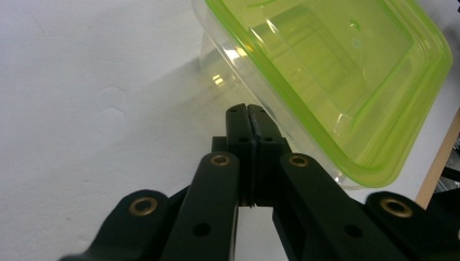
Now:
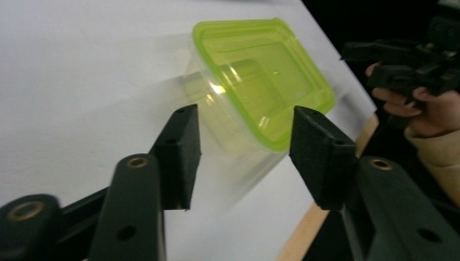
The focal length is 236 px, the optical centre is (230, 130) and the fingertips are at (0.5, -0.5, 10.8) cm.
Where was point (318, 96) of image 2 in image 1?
[418, 54]
